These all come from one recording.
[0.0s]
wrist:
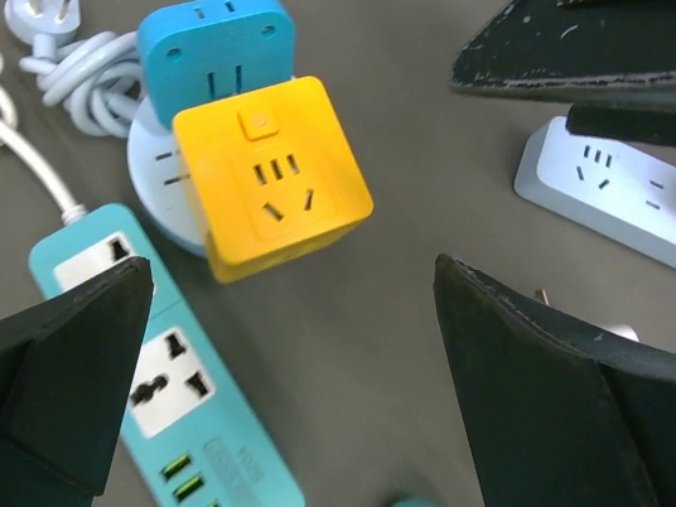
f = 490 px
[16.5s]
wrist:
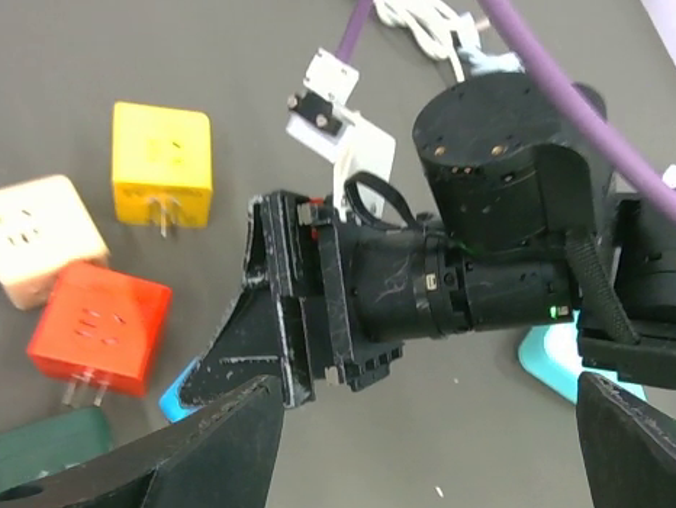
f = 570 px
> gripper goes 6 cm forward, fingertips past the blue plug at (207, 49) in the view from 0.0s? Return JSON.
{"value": false}
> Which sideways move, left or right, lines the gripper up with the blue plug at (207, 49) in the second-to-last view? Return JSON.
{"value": "left"}
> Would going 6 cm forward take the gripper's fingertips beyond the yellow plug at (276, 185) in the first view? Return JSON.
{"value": true}
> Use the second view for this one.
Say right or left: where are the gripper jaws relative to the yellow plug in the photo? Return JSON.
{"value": "right"}
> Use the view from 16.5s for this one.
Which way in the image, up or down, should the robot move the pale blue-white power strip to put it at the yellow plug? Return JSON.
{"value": "up"}
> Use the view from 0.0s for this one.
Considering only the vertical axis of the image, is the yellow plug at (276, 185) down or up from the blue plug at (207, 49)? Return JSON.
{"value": "down"}
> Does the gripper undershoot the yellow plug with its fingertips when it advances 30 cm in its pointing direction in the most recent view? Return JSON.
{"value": false}
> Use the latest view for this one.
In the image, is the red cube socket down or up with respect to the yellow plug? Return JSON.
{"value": "down"}
